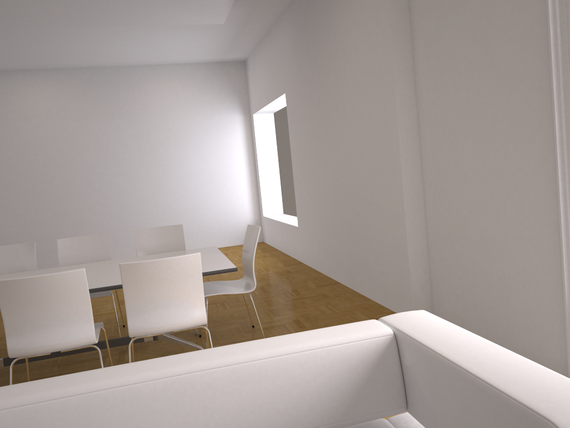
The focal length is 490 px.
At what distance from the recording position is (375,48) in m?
4.25

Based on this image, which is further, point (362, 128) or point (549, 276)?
point (362, 128)

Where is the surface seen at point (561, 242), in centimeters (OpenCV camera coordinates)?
(152, 21, 270)

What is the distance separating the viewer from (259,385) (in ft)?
4.61

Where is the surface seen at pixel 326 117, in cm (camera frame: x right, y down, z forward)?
(47, -97, 558)

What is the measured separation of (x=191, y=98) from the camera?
9.22m

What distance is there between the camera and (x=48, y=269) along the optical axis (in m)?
4.22

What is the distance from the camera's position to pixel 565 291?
2719 mm

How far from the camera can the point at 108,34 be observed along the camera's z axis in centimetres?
695

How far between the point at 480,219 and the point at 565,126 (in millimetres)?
954

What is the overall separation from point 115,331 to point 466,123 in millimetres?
3609

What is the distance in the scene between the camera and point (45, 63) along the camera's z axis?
818 cm

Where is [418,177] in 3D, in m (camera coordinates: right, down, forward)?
(1.11, -0.22, 4.09)

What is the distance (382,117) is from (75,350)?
3.12 m

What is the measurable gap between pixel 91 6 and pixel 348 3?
9.15 ft

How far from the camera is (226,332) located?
14.3ft

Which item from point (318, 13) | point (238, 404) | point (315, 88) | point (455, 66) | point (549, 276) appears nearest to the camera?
point (238, 404)

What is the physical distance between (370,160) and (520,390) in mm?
3625

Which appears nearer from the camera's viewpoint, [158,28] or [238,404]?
[238,404]

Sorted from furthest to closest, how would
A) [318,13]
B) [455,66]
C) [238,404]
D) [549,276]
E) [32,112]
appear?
[32,112] > [318,13] > [455,66] > [549,276] > [238,404]

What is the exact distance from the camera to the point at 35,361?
4.08 meters

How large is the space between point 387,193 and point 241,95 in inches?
227

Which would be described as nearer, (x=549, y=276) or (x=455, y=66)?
(x=549, y=276)
